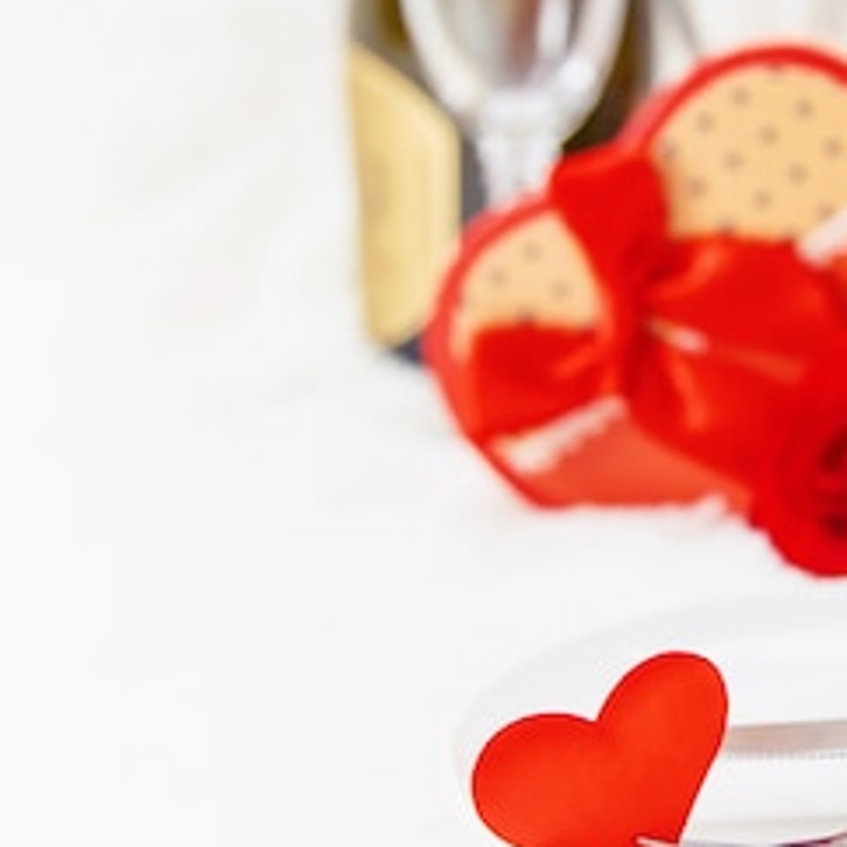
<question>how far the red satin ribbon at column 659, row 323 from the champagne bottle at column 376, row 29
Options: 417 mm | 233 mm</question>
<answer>233 mm</answer>
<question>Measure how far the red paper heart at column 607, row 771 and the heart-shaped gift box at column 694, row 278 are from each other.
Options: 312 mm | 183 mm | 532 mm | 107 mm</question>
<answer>312 mm</answer>
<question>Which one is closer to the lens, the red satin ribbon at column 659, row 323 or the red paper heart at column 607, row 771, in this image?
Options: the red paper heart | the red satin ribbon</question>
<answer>the red paper heart</answer>
